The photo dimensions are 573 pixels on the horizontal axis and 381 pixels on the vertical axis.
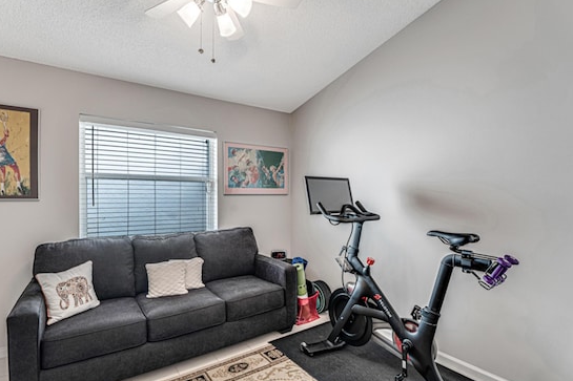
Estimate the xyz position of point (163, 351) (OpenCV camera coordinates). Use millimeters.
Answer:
(-930, 1212, 2172)

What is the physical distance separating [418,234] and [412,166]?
616 mm

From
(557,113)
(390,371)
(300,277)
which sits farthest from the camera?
(300,277)

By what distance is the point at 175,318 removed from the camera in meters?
2.22

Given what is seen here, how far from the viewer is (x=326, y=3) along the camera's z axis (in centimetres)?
239

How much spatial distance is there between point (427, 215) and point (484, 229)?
436 millimetres

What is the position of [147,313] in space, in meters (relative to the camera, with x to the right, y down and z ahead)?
(-1.06, 0.93, 2.19)

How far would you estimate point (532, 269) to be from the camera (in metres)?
2.08

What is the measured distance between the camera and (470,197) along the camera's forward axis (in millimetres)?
2384

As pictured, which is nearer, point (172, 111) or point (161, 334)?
point (161, 334)

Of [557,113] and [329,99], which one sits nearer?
[557,113]

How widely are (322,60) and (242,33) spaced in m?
1.25

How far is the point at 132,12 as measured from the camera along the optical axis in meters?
2.16

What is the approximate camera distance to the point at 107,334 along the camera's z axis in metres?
1.96

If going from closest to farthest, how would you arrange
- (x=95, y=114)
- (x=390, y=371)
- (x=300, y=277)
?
(x=390, y=371), (x=95, y=114), (x=300, y=277)

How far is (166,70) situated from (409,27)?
231cm

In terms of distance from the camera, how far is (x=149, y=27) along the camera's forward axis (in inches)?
91.7

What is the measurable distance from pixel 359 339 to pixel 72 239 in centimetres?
273

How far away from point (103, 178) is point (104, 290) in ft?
3.57

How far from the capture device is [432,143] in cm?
263

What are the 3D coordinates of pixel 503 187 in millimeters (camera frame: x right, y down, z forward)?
(1547, -20, 2216)

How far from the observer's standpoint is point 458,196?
96.4 inches

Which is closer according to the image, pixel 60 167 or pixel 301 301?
pixel 60 167
